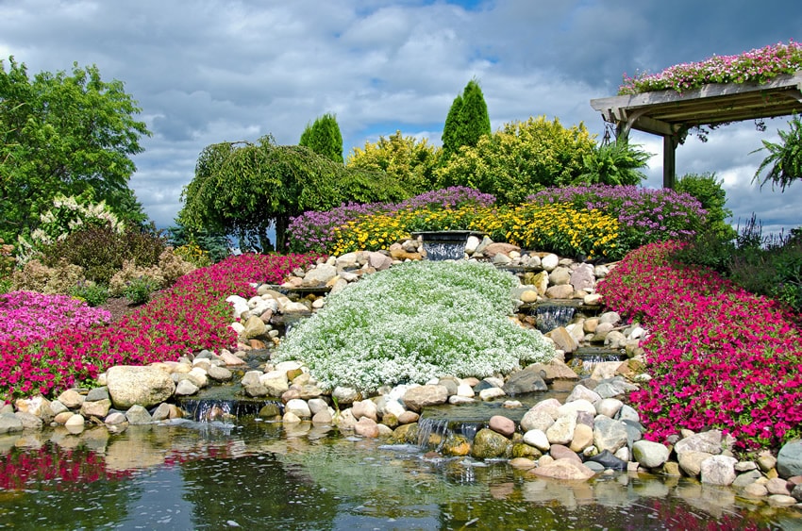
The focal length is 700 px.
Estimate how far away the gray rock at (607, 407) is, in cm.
633.6
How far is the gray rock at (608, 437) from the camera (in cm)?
591.0
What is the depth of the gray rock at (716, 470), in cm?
534.8
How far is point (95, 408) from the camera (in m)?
7.602
